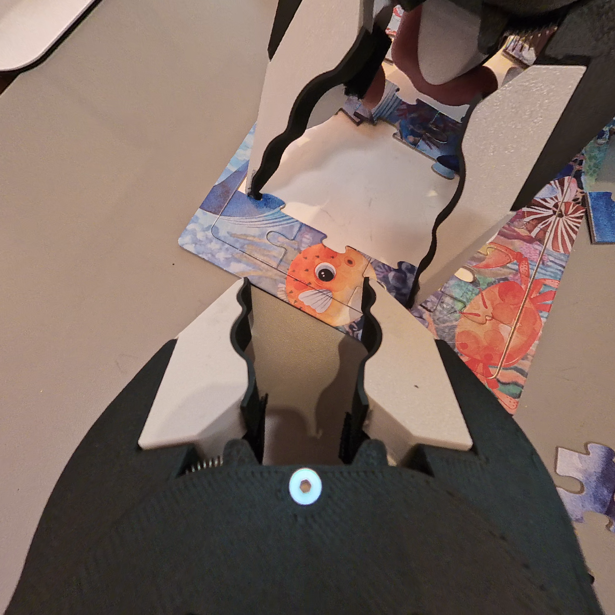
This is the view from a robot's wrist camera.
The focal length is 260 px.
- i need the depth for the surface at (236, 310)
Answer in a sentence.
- In camera coordinates, the surface at (236, 310) has a depth of 10.5cm.
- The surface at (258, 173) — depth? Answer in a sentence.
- From where the picture was taken, the surface at (258, 173) is about 13.8cm away.
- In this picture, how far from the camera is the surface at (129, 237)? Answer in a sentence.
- The surface at (129, 237) appears at a camera distance of 15.6cm.
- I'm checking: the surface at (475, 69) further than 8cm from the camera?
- yes
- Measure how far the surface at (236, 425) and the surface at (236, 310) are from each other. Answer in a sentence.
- Taking depth into account, the surface at (236, 425) and the surface at (236, 310) are 4.7cm apart.
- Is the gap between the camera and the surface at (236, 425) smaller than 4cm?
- no
